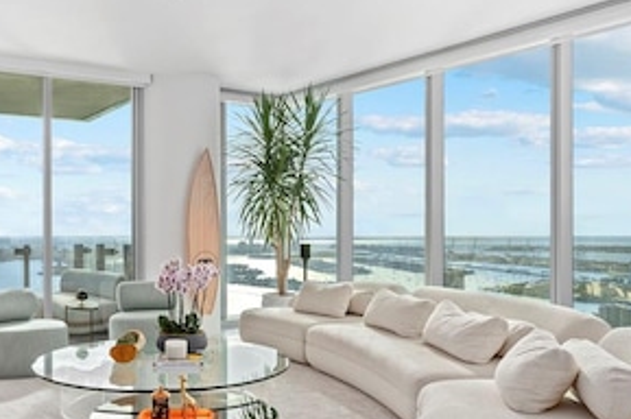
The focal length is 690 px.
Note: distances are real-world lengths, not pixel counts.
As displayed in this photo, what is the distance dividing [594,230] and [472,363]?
2.00m

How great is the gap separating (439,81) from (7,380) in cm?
470

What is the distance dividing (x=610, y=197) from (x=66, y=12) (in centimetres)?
431

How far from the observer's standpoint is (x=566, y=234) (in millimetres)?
5831

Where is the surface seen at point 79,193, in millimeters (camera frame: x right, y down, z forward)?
(-2425, -169, 6855)

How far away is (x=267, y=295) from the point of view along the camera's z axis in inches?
277

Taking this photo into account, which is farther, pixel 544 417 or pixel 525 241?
pixel 525 241

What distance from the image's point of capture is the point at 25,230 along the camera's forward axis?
644 centimetres

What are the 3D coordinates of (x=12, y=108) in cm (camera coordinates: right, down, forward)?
(-295, -99, 643)

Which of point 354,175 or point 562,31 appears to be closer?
point 562,31

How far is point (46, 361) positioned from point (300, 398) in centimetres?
172

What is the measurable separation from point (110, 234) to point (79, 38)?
2204mm

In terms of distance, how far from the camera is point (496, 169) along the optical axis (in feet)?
21.0

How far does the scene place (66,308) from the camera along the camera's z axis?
6.66 metres

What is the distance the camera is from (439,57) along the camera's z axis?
6653mm

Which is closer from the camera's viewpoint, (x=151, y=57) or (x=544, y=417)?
(x=544, y=417)

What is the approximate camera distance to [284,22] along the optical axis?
5624 millimetres

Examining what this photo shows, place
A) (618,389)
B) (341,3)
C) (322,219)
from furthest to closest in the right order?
(322,219) > (341,3) > (618,389)

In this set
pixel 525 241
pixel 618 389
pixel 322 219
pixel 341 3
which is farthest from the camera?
pixel 322 219

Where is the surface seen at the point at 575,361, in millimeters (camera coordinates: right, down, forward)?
(1111, 672, 3243)

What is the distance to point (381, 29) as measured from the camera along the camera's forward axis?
19.5ft

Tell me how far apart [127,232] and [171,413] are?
4.25 m

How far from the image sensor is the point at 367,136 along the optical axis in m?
7.71
